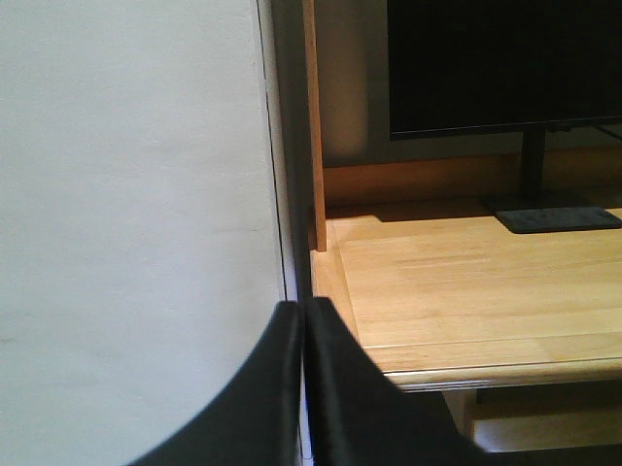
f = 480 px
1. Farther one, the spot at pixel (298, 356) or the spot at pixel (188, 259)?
spot at pixel (188, 259)
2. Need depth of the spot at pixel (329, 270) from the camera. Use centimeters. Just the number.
69.1
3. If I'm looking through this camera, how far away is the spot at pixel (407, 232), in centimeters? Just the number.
80.0
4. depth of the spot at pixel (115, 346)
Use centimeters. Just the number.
81.0
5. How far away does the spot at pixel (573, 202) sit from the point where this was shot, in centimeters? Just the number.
85.1
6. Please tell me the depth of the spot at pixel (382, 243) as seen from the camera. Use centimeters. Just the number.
76.8
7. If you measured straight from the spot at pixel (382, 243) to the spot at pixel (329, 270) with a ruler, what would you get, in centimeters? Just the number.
12.2
